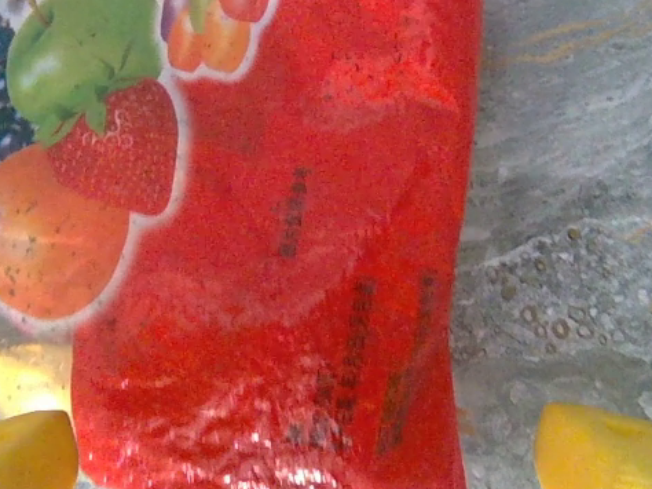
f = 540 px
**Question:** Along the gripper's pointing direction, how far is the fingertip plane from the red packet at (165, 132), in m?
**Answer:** The forward distance from the fingertips along the gripper's pointing direction to the red packet at (165, 132) is 0.027 m.

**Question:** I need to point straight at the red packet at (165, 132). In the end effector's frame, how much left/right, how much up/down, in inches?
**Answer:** The alignment correction needed for the red packet at (165, 132) in the end effector's frame is 1.0 in to the left and 1.8 in up.

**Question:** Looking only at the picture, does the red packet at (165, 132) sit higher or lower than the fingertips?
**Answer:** The red packet at (165, 132) is higher in the picture.

